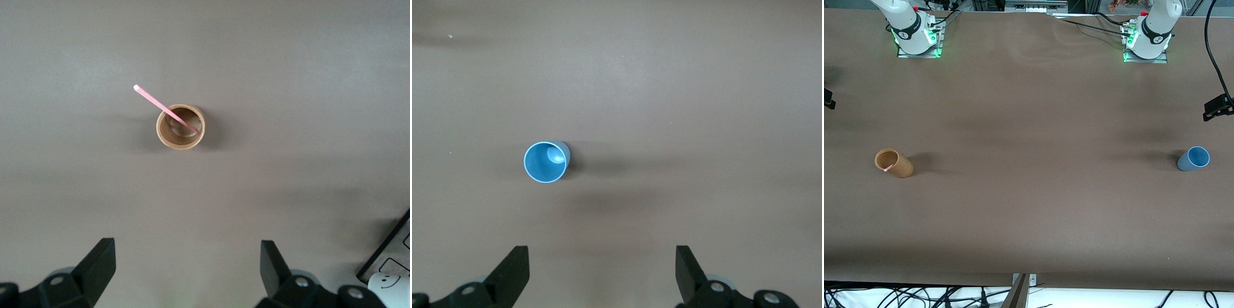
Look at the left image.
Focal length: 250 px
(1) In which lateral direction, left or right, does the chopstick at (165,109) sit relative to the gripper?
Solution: Left
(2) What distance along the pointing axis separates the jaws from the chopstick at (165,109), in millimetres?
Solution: Around 250 millimeters
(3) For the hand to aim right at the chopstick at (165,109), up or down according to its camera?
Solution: Up
